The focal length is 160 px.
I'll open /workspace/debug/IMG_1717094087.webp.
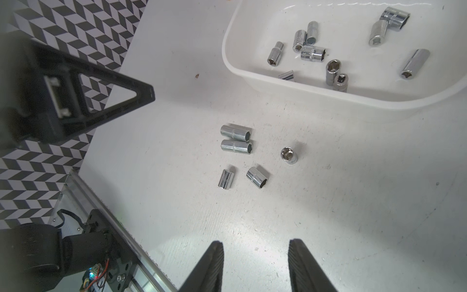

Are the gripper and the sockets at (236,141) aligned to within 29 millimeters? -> yep
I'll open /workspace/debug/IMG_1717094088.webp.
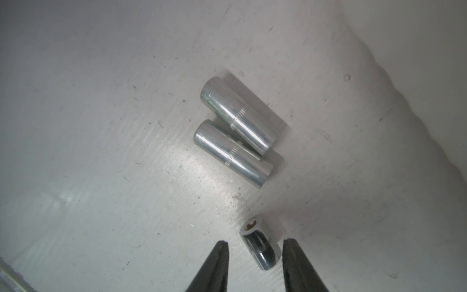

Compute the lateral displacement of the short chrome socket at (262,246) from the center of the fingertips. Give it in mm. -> right 9
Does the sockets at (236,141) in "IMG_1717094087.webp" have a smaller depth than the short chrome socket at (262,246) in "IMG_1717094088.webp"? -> nope
